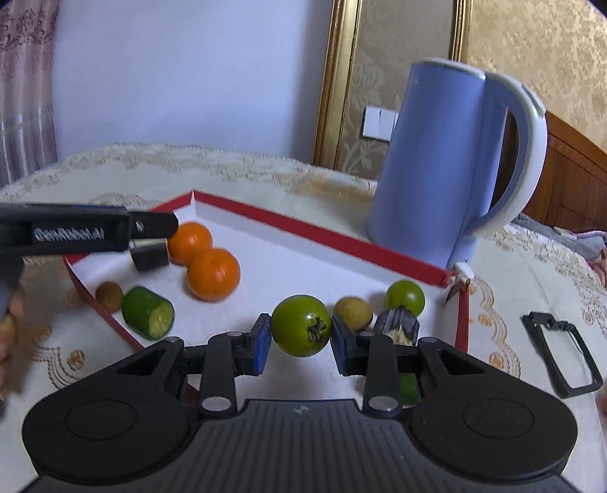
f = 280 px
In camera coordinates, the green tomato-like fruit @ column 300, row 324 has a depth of 0.126 meters.
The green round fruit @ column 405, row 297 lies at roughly 0.211 meters from the camera.
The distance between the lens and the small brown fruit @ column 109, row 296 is 0.184 meters.
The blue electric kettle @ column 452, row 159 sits 0.243 meters from the camera.
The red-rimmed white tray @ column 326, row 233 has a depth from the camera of 0.277 meters.
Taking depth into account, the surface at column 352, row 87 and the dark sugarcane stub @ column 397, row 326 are 0.741 meters apart.
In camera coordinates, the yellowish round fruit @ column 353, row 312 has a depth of 0.200 meters.
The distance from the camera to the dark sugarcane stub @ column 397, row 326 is 0.176 meters.
